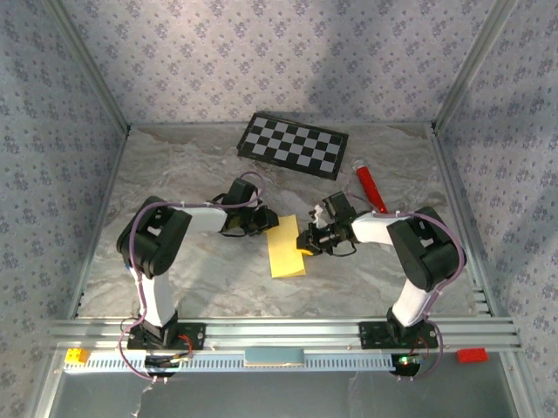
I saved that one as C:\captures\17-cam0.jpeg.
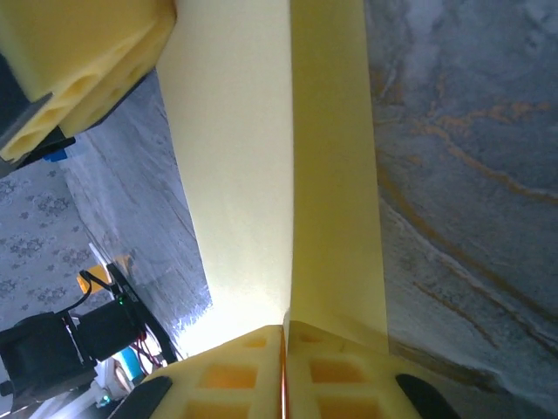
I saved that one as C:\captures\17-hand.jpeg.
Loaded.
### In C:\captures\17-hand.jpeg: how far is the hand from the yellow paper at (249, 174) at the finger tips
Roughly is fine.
I estimate 2 in.

